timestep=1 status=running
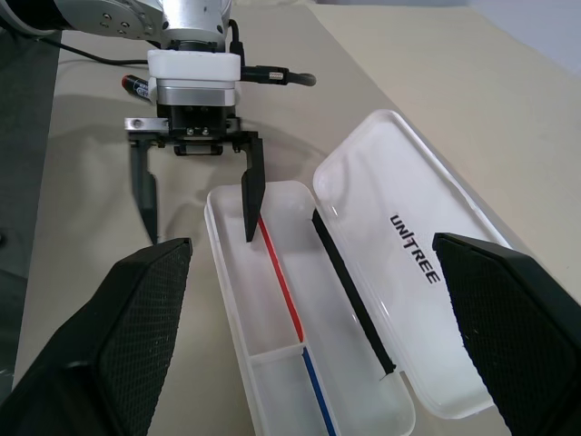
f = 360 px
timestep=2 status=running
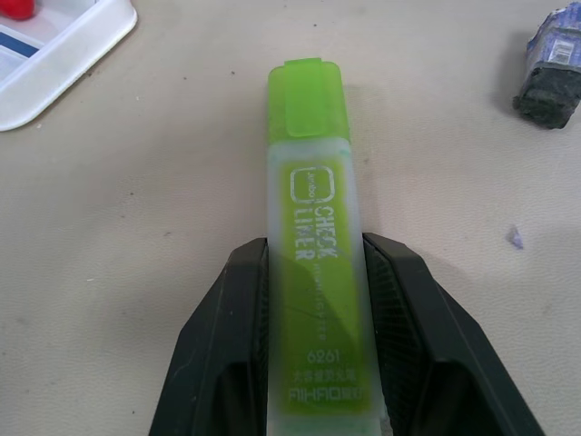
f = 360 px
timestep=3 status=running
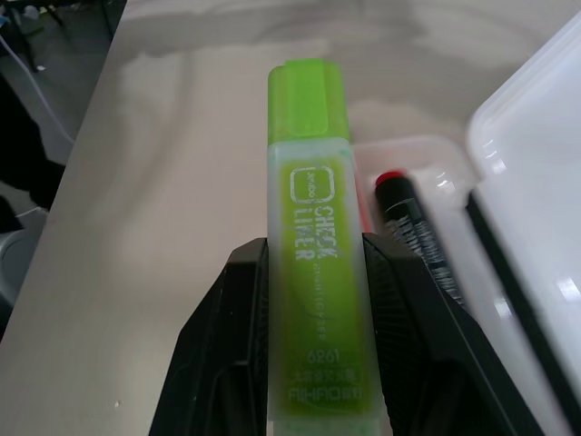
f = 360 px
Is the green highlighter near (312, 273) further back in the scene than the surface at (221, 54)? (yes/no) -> No.
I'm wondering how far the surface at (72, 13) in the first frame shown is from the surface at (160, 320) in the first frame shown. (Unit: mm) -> 278
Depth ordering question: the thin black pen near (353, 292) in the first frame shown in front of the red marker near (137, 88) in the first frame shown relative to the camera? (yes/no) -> Yes.
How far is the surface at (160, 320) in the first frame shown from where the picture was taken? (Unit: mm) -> 77
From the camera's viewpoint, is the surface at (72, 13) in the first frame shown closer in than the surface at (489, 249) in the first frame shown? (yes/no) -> No.
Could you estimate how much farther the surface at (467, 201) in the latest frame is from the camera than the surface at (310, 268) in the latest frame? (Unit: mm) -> 85
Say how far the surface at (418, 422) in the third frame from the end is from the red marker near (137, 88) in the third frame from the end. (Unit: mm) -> 382
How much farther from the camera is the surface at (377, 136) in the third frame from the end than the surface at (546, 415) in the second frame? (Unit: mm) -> 170
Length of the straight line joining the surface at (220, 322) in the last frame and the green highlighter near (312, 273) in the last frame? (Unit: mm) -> 28
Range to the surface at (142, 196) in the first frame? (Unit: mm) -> 237
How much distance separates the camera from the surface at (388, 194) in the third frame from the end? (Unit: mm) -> 241
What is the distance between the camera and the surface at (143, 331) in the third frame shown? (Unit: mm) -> 151
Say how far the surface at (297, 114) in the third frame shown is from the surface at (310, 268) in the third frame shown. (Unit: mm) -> 50
